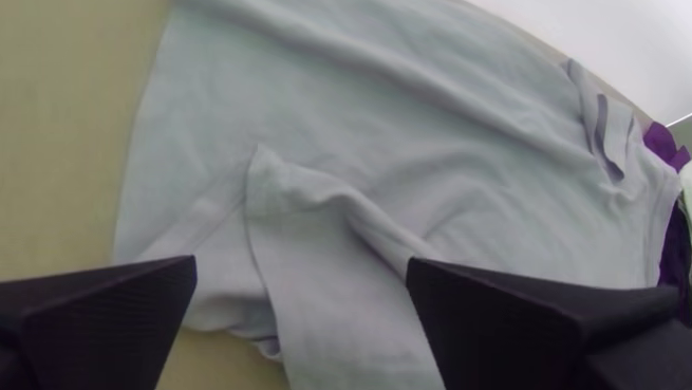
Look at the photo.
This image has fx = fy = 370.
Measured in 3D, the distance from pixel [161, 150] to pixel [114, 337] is 15.6 centimeters.
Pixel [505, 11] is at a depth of 44.5 centimeters.
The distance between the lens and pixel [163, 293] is 8.1 centimeters.
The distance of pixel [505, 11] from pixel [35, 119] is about 55.9 centimeters.
